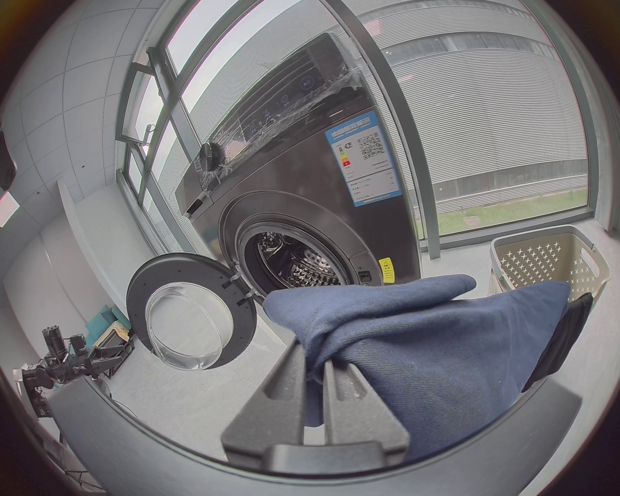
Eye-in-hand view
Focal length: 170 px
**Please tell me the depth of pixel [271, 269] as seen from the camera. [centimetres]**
About 55.6cm.

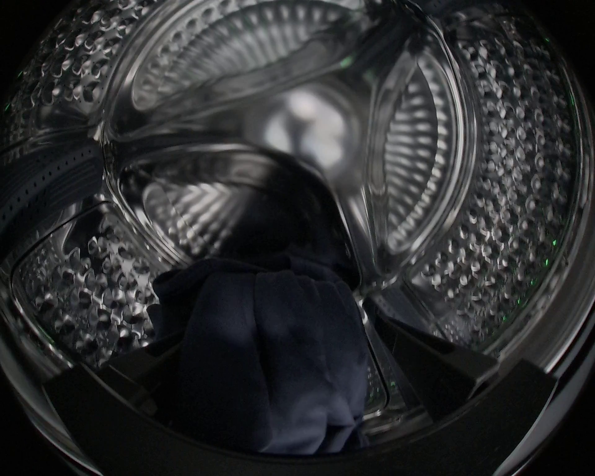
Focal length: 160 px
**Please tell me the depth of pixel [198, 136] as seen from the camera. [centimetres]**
About 11.5cm.

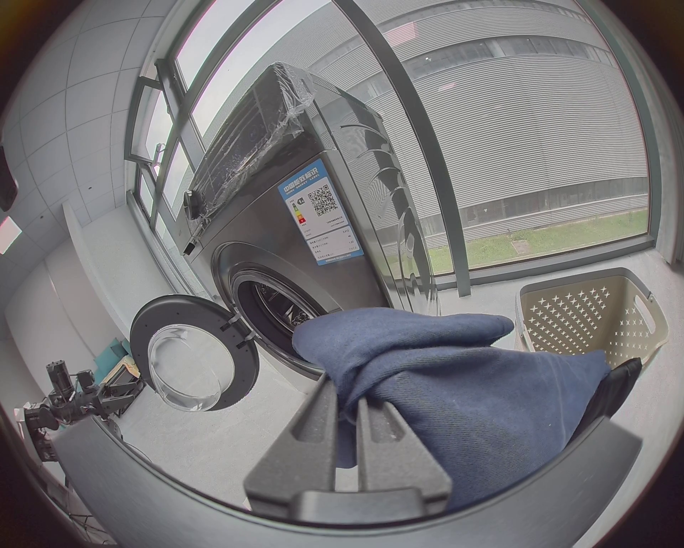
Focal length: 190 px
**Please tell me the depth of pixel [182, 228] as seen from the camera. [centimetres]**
About 37.4cm.

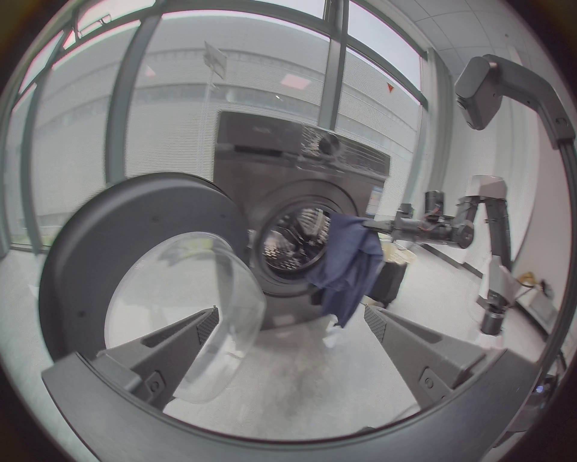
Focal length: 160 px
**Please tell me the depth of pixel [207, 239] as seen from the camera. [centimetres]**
About 23.8cm.

